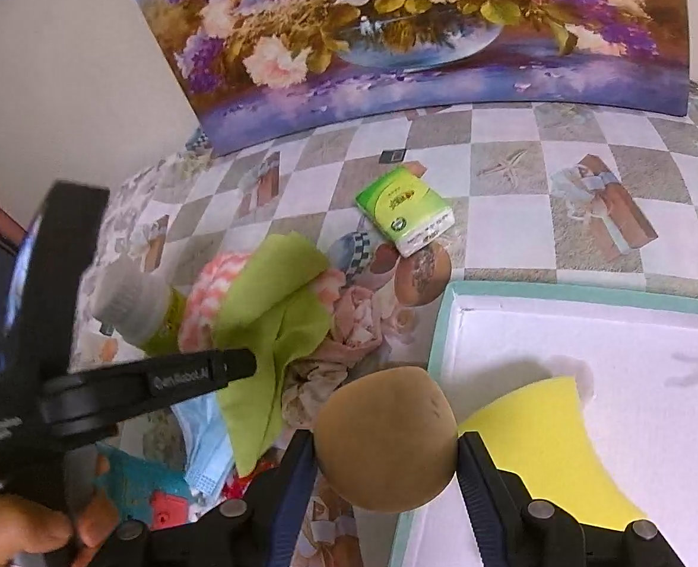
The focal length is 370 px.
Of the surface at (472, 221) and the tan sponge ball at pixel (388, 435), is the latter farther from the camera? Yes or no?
No
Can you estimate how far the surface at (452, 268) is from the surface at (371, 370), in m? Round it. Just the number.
0.09
